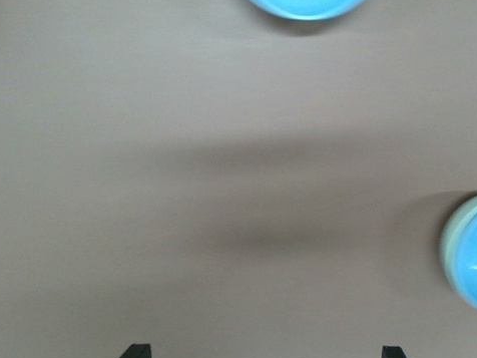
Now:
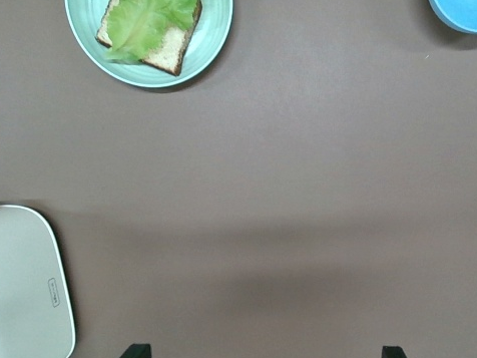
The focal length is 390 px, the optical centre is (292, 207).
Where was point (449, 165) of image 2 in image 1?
[293, 183]
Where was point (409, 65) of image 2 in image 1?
[230, 58]
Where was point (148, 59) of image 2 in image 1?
out of view
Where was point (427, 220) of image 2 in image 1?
[271, 247]
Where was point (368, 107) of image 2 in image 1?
[181, 114]
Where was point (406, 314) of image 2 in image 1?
[256, 349]
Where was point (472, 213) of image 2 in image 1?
[325, 236]
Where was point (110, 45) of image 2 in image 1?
out of view
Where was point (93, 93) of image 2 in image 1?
out of view
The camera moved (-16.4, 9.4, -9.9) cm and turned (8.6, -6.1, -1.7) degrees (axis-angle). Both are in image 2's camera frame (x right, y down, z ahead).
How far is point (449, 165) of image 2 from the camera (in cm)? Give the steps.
Same point in image 1: (293, 183)
Lens distortion: small
Corrected for the turn = (293, 183) rotated by (-8.6, 6.1, 1.7) degrees = (335, 242)
Parallax in x = 335 - 449 = -114 px
Pixels from centre = 335 - 292 = 43 px
Depth = (focal length * move right - pixels from centre * move ahead) / parallax = (390 * (-16.4) - 43 * (-9.9)) / (-114) = (-6396 - (-425.7)) / (-114) = -5970.3 / (-114) = 52.4 cm
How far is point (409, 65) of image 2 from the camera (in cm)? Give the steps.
Same point in image 1: (230, 58)
Lens distortion: small
Corrected for the turn = (230, 58) rotated by (-8.6, 6.1, 1.7) degrees = (277, 122)
Parallax in x = 277 - 409 = -132 px
Pixels from centre = 277 - 292 = -15 px
Depth = (focal length * move right - pixels from centre * move ahead) / parallax = (390 * (-16.4) - (-15) * (-9.9)) / (-132) = (-6396 - 148.5) / (-132) = -6544.5 / (-132) = 49.6 cm
